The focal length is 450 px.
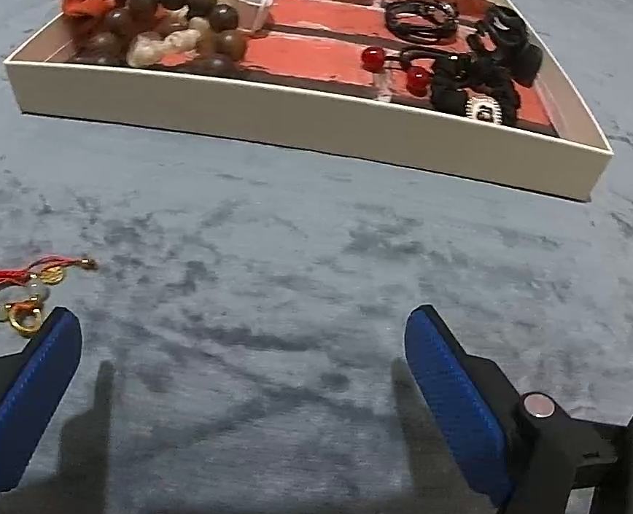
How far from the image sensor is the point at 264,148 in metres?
0.21

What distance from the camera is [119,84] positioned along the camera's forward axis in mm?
189

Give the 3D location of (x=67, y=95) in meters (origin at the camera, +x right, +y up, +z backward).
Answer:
(-0.128, 0.082, -0.197)

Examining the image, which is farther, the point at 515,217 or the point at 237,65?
the point at 237,65

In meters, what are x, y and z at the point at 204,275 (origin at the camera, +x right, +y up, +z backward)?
(-0.041, -0.007, -0.162)

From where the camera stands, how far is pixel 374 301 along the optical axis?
0.547ft

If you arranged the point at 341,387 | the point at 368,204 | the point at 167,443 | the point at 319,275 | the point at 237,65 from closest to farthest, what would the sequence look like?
1. the point at 167,443
2. the point at 341,387
3. the point at 319,275
4. the point at 368,204
5. the point at 237,65

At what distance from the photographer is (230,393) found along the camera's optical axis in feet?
0.45

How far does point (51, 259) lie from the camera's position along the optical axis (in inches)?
6.15

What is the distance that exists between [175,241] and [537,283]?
0.15 metres

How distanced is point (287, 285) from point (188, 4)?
0.616ft

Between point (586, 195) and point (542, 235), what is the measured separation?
0.164 ft

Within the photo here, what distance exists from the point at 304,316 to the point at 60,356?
85 mm

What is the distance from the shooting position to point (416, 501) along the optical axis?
0.410ft

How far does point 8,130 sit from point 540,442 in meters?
0.27

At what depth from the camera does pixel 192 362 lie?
141 millimetres

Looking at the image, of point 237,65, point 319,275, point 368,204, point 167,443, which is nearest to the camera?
point 167,443

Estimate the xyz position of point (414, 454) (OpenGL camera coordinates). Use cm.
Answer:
(3.3, -6.4, -13.4)

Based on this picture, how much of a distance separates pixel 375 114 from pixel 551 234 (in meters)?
0.11

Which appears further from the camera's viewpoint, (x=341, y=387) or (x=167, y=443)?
(x=341, y=387)

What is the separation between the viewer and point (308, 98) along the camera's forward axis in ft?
0.62

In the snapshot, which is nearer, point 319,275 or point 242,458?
point 242,458

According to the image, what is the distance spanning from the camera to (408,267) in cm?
17.9
